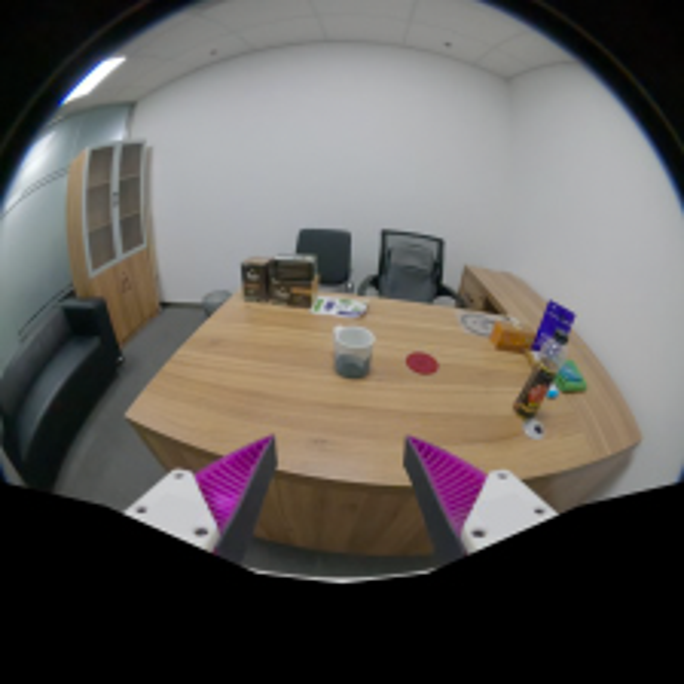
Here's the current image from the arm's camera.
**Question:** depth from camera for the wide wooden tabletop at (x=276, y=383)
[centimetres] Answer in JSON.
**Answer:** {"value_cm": 59.8}

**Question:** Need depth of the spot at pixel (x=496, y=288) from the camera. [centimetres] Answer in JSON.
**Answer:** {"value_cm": 130.5}

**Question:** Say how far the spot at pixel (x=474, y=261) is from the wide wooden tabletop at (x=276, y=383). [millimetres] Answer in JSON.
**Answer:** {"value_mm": 1980}

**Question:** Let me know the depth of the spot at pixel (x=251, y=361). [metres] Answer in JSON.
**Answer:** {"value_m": 0.655}

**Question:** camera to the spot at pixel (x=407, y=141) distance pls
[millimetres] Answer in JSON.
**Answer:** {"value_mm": 1502}

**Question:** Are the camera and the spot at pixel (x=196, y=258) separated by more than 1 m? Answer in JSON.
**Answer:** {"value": true}

